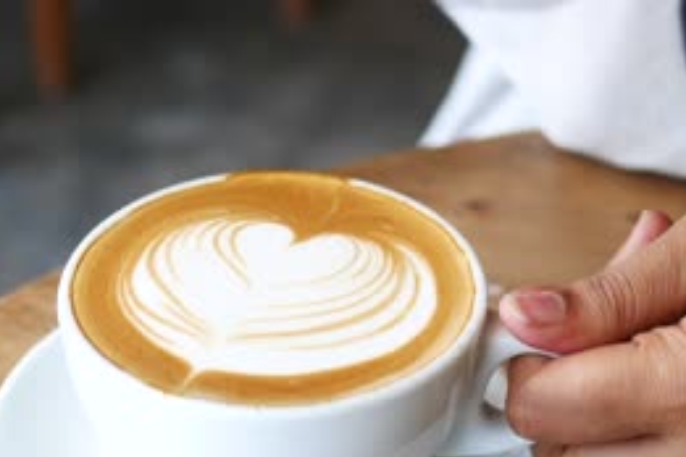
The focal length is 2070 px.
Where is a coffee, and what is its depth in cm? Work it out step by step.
Position in the image: (274, 287)
Edges: (69, 292), (474, 287)
Apparent size = sqrt((474 - 69)^2 + (292 - 287)^2) = 405 px
Real size: about 10.9 cm
Distance = focal length * real size / apparent size = 2070 * 10.9 / 405 = 55.7 cm
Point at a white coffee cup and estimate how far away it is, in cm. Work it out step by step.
Position in the image: (293, 439)
Edges: (98, 439), (503, 418)
Apparent size = sqrt((503 - 98)^2 + (439 - 418)^2) = 406 px
Real size: about 10.4 cm
Distance = focal length * real size / apparent size = 2070 * 10.4 / 406 = 53.0 cm
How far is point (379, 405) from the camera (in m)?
0.52
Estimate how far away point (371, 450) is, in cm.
53.0
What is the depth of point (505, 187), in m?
0.71
